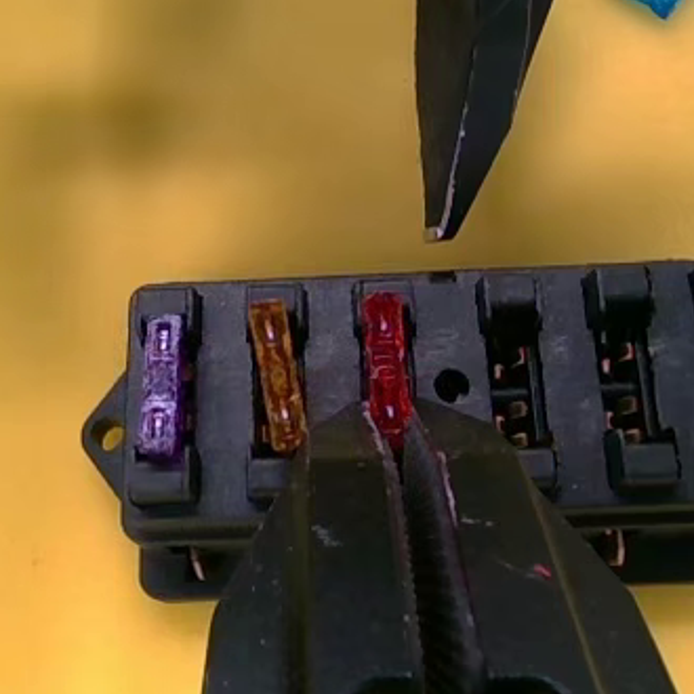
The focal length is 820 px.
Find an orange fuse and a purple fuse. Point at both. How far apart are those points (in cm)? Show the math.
Orange fuse: at (270, 335), depth ≈ 11.0 cm
Purple fuse: at (158, 444), depth ≈ 10.6 cm
Gap in the image plane ≈ 2.0 cm
Depth gap = 11.0 − 10.6 = 0.4 cm
Straight-line distance = √(gap in the image plane² + depth gap²) = √(2.0² + 0.4²) = 2.0 cm
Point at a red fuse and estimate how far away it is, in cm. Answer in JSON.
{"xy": [383, 308], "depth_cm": 11.3}
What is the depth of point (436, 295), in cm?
11.6
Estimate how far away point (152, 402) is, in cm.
10.9
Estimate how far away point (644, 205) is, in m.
0.15
